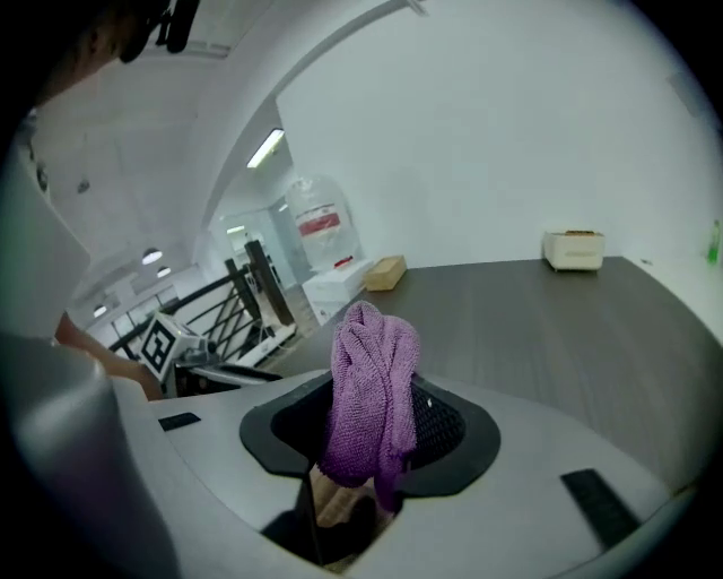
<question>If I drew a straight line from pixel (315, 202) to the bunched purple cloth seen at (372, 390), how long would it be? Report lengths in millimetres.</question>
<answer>769mm.</answer>
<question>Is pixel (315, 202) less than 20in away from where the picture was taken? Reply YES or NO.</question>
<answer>NO.</answer>
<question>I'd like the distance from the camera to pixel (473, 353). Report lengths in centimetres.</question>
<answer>28.9cm.</answer>
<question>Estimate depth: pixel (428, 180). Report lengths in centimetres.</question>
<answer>62.0cm.</answer>
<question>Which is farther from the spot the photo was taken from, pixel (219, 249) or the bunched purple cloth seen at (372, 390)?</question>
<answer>Pixel (219, 249).</answer>
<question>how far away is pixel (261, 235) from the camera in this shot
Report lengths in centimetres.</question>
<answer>379.2cm.</answer>
